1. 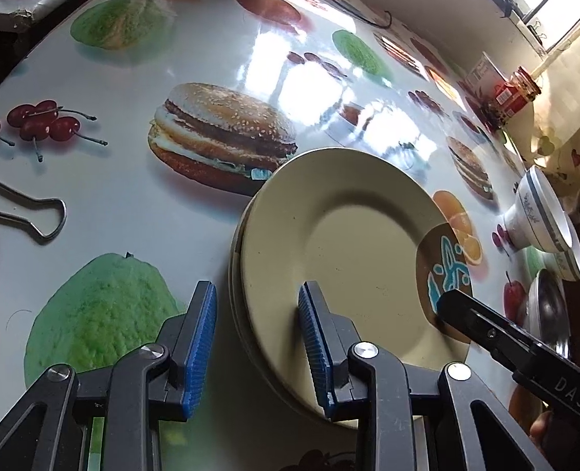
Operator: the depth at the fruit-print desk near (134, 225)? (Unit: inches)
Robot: 5.3
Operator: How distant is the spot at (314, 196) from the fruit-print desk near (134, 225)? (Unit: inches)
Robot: 3.4
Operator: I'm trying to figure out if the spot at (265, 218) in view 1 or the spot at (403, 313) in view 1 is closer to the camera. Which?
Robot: spot at (265, 218) in view 1
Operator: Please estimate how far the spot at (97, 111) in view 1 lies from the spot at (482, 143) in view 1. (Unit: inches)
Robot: 19.5
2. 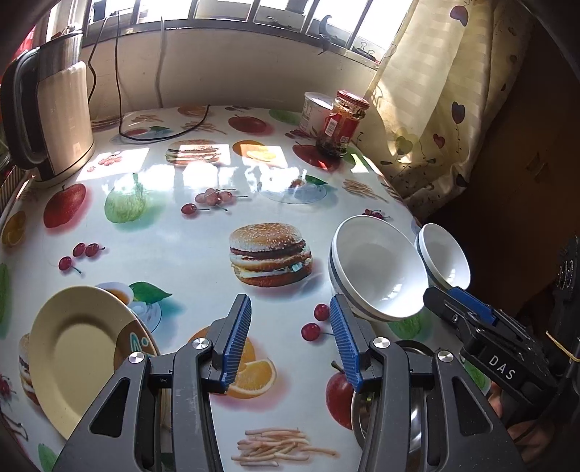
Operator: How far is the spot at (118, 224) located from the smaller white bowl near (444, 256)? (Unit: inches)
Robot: 18.0
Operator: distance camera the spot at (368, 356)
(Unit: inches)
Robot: 2.7
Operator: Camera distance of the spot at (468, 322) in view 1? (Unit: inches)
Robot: 5.9
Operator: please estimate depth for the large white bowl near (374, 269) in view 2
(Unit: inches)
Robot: 8.8
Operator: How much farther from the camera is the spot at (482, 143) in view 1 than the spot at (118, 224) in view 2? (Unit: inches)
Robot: 8.1
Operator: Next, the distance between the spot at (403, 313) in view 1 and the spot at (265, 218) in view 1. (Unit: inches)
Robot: 3.5
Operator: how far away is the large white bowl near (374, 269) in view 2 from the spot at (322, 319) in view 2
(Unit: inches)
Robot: 3.0
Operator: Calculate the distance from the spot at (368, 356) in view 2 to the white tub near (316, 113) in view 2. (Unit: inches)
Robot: 18.1
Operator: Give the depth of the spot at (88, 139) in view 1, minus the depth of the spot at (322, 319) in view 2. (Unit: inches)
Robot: -3.2
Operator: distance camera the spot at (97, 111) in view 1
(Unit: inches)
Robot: 5.7
